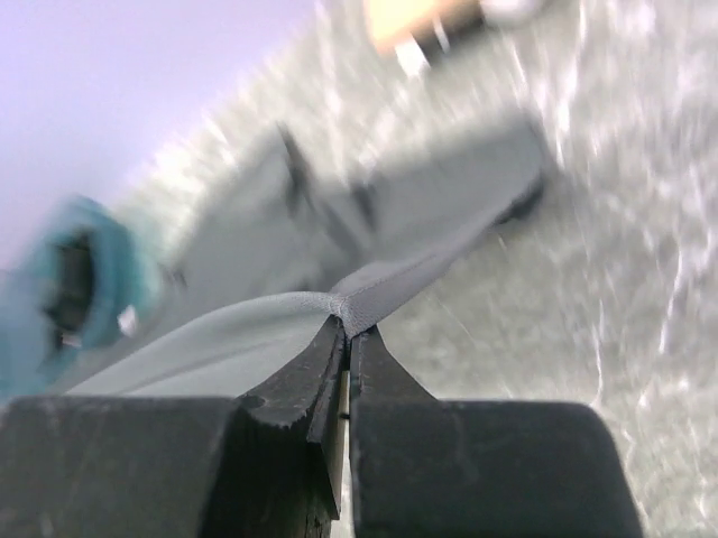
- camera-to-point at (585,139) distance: 394 millimetres
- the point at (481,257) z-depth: 426 millimetres
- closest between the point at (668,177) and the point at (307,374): the point at (307,374)
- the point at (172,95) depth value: 652 millimetres
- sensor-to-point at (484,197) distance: 425 millimetres
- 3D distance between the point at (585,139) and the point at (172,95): 570 millimetres
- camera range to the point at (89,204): 678 millimetres
